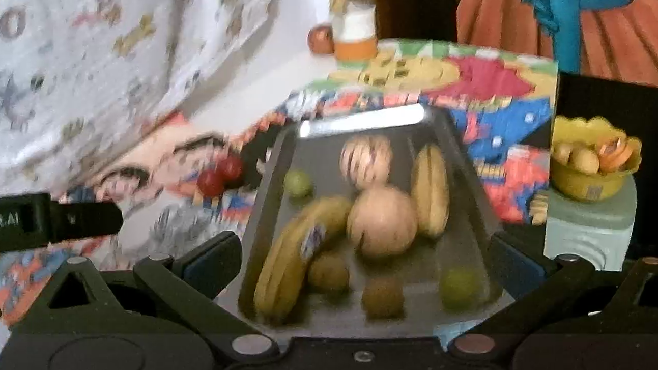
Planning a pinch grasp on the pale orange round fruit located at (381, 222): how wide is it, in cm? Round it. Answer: About 5 cm.
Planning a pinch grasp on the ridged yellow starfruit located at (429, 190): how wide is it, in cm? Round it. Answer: About 3 cm.
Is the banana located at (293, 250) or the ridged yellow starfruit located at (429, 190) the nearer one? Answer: The banana.
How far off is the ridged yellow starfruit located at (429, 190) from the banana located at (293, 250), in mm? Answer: About 115 mm.
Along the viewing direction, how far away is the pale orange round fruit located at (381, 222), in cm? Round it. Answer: About 26 cm.
